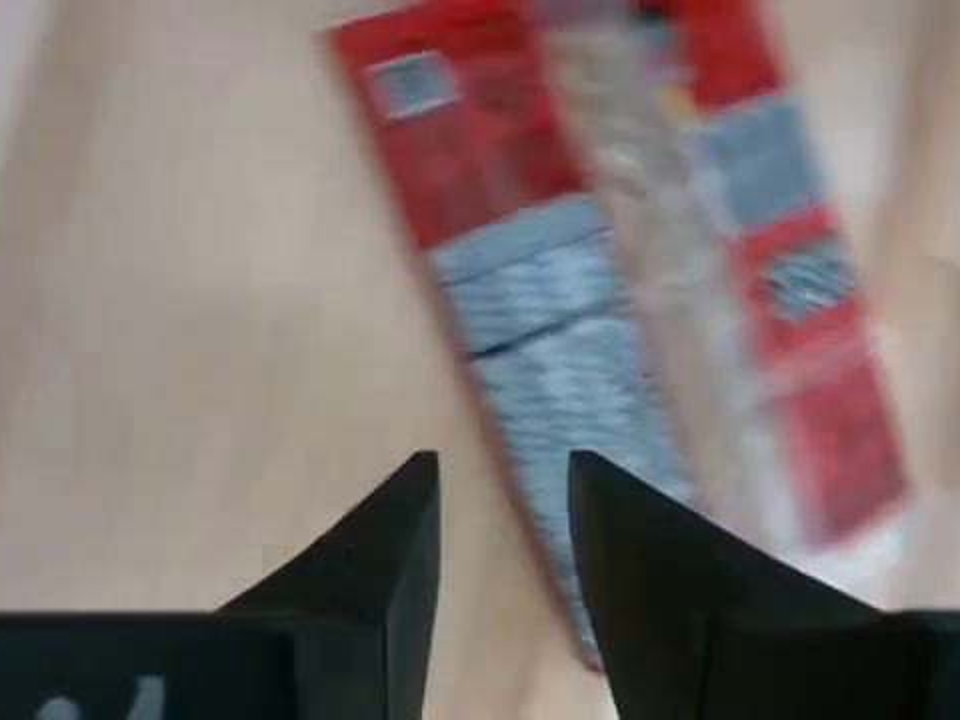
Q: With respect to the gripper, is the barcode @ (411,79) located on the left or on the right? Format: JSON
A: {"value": "left"}
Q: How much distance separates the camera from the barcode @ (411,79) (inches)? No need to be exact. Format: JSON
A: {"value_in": 6}
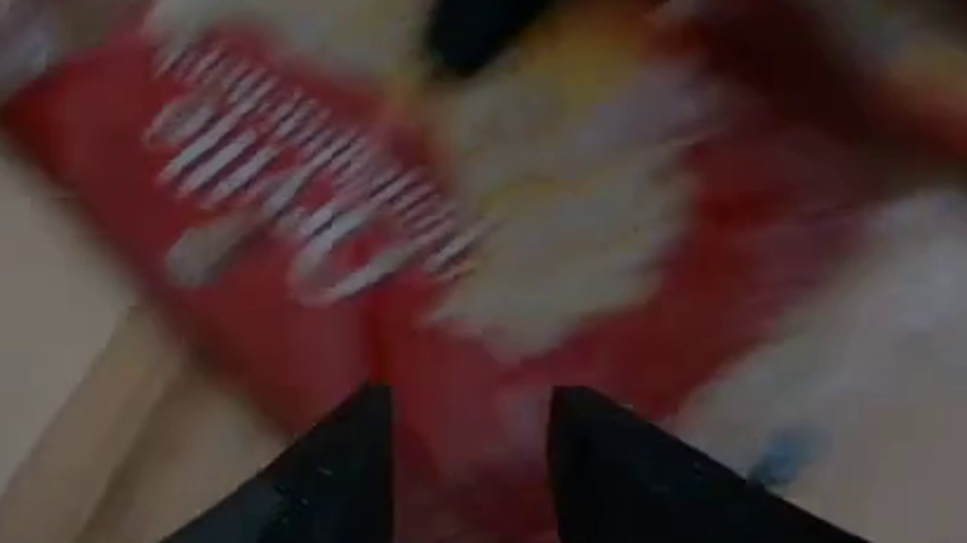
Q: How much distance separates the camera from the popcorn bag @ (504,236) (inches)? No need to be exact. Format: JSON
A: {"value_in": 5}
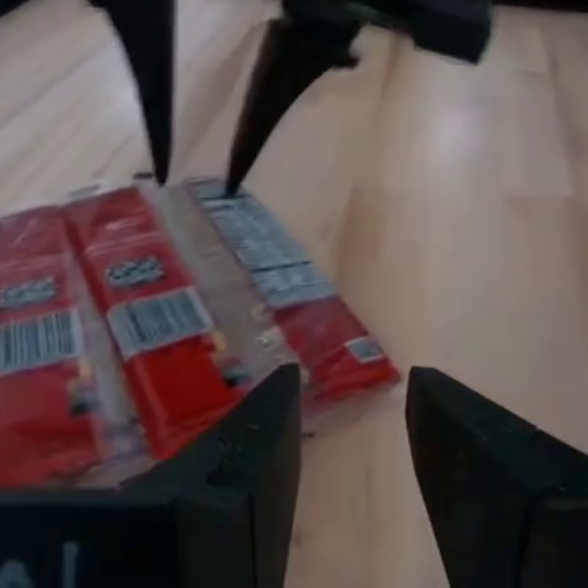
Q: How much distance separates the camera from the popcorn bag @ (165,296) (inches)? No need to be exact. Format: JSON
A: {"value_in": 9}
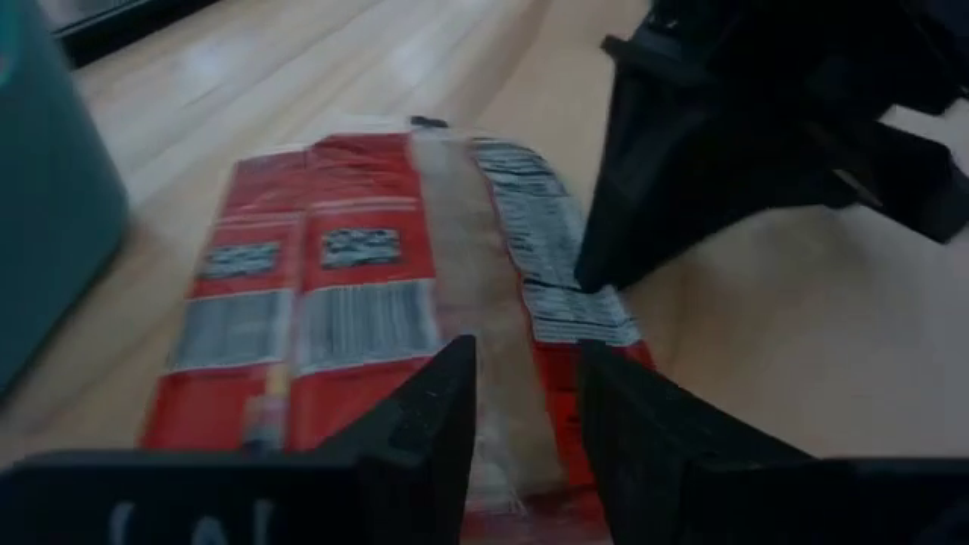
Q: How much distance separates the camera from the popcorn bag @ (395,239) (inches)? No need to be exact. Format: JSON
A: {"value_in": 7}
